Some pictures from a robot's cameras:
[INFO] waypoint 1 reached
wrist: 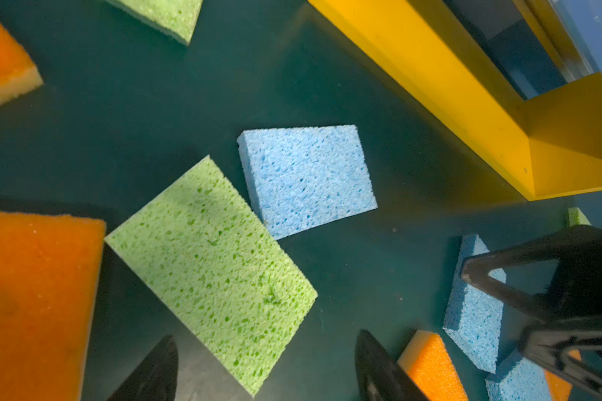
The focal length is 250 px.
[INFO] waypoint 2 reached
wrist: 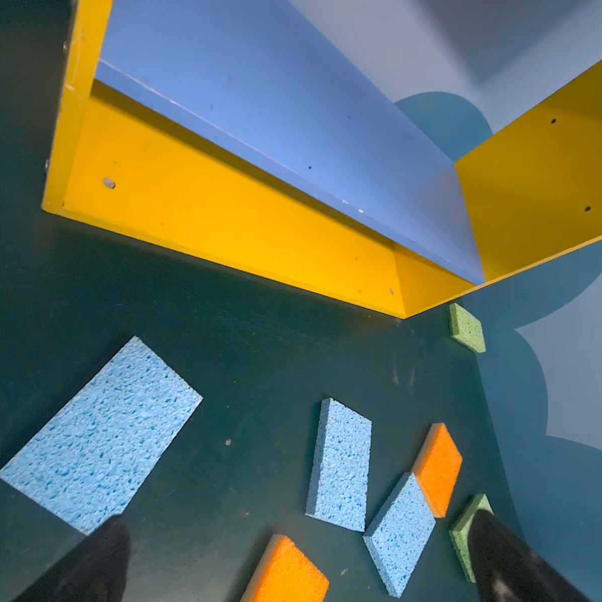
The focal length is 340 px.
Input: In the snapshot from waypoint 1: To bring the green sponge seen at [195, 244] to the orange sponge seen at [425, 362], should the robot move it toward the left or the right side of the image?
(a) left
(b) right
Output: (b)
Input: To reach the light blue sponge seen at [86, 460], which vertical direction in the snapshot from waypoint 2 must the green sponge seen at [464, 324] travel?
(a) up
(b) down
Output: (b)
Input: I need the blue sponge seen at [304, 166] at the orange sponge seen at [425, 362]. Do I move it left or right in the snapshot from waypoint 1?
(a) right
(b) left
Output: (a)
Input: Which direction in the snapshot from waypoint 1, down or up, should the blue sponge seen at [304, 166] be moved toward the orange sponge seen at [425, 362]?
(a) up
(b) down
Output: (b)
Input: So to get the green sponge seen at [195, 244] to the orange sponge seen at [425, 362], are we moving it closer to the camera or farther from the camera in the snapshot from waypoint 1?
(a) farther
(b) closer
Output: (a)
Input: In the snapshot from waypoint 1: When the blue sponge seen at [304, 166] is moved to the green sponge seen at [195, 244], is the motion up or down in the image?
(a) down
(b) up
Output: (a)
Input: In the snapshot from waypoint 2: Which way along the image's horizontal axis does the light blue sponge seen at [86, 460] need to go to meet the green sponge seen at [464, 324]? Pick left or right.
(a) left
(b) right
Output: (b)
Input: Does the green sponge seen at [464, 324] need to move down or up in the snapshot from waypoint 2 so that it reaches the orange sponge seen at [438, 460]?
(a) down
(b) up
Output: (a)
